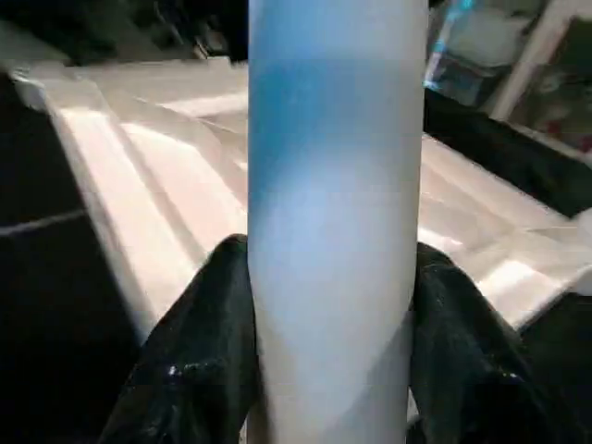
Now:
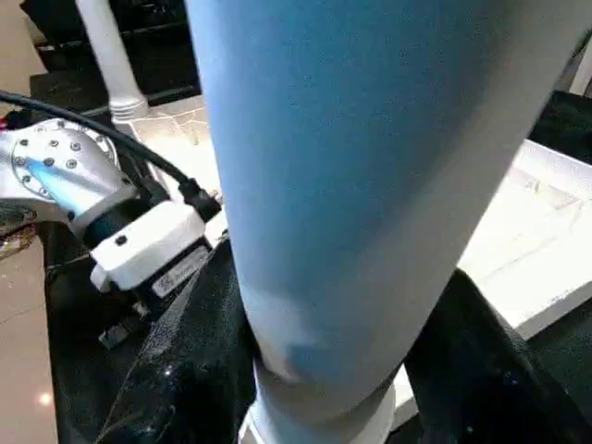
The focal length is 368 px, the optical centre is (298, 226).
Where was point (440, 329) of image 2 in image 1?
on the gripper
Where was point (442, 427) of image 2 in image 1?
on the gripper
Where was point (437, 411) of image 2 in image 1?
on the gripper
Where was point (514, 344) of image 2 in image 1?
on the gripper
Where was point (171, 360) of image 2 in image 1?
on the gripper
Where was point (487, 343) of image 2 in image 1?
on the gripper
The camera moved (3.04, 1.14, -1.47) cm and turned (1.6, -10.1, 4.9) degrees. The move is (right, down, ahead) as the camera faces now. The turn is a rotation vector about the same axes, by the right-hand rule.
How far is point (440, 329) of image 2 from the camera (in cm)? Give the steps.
Same point in image 1: it moves with the camera, so can't triangulate
Depth: about 7.7 cm
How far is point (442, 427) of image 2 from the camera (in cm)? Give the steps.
Same point in image 1: it moves with the camera, so can't triangulate
Depth: about 7.6 cm
